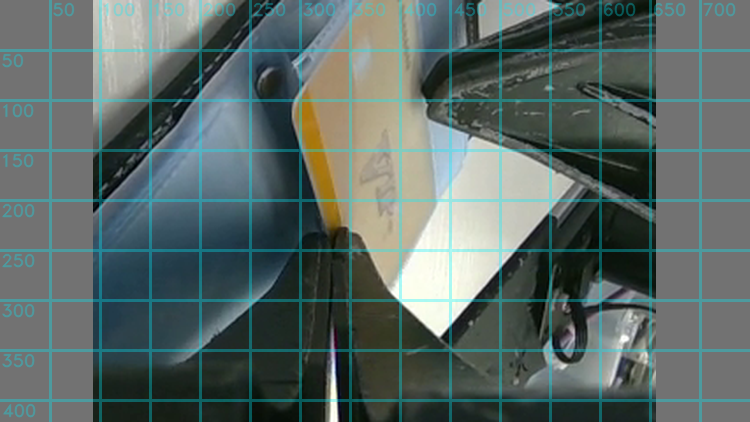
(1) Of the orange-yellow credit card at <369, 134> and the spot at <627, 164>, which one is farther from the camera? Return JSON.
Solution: {"value": "spot at <627, 164>"}
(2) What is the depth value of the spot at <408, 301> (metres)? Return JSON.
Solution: {"value_m": 0.240}
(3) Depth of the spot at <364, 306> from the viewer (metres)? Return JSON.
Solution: {"value_m": 0.101}
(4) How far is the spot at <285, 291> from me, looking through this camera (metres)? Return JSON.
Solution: {"value_m": 0.108}
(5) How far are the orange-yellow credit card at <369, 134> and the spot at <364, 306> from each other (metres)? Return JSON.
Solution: {"value_m": 0.061}
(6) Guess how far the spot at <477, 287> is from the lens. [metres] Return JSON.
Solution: {"value_m": 0.303}
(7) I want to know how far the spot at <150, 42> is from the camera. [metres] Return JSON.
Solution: {"value_m": 0.105}
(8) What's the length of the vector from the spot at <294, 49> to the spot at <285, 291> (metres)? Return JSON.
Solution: {"value_m": 0.048}
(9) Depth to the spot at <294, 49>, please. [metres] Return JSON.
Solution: {"value_m": 0.128}
